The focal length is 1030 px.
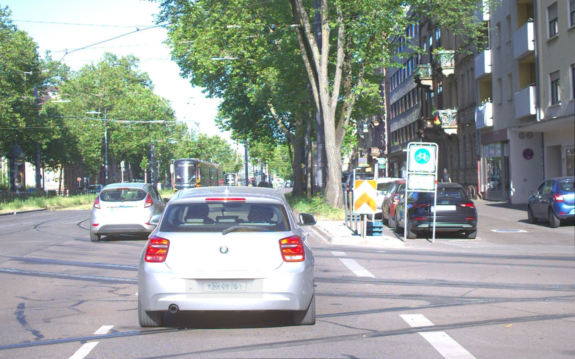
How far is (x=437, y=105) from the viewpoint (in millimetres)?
78349

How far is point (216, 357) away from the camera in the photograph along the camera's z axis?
28.1 ft

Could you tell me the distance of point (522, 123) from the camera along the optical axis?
49188 mm

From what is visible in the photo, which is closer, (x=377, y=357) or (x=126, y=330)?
(x=377, y=357)

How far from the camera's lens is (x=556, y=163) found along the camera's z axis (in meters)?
43.5

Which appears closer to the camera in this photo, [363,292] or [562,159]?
[363,292]

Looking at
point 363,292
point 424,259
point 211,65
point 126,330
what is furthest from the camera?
point 211,65

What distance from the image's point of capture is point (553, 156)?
44.0 metres

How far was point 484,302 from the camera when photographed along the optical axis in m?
12.4

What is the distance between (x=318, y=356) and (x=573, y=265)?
32.3ft

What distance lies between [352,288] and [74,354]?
582cm

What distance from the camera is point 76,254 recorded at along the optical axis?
67.1 ft

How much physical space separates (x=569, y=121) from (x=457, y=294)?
1021 inches

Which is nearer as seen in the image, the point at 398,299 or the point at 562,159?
the point at 398,299

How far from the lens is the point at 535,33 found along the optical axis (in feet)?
147

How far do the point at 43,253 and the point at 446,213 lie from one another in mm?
9962

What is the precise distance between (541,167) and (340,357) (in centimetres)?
4370

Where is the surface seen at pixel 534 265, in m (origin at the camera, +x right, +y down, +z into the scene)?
(4.24, 1.51, 17.48)

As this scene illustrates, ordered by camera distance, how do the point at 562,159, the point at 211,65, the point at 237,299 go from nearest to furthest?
1. the point at 237,299
2. the point at 562,159
3. the point at 211,65

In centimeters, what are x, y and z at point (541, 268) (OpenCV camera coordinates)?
(417, 151, 1672)

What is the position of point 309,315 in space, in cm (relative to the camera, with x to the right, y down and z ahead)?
(22, 129, 953)

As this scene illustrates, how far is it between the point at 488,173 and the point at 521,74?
29.6ft

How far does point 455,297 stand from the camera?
41.8 feet
